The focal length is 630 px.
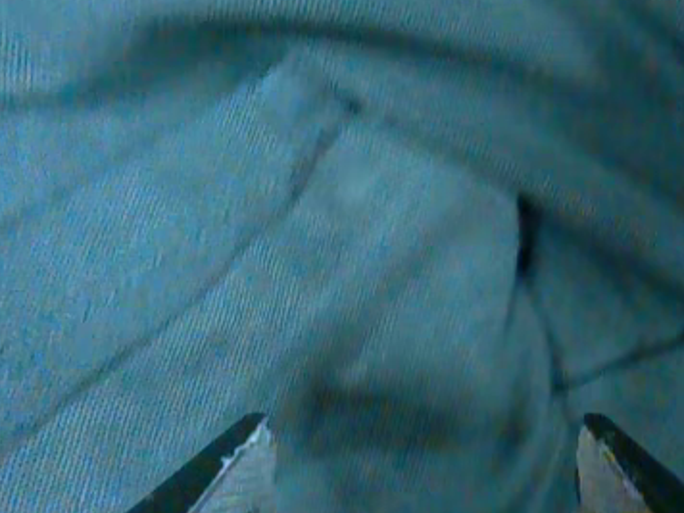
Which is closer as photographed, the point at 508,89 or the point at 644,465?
the point at 644,465

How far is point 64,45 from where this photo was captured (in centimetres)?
11.5

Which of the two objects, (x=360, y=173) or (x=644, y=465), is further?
(x=360, y=173)

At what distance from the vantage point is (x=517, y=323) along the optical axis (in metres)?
0.13

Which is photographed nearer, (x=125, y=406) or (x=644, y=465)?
(x=644, y=465)

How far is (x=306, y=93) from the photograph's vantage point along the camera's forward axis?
12.7cm

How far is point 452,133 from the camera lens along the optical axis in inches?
4.87

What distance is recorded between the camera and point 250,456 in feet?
0.29

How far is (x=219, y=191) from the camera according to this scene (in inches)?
4.93

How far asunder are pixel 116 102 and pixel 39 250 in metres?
0.03

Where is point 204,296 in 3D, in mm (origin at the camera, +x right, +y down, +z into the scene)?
(-26, 8, 125)

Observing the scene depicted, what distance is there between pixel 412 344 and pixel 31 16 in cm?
9.1

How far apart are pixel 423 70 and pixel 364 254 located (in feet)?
0.12

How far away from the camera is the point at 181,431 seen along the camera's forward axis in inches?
4.88

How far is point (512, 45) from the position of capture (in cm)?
11.0

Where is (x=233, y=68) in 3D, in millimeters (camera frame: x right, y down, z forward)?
(-21, -37, 126)

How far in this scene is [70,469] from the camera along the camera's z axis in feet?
0.40

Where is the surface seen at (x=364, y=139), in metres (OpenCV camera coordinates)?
(0.005, -0.024, 0.128)

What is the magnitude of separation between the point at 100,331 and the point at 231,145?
0.04 m

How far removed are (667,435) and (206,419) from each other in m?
0.10
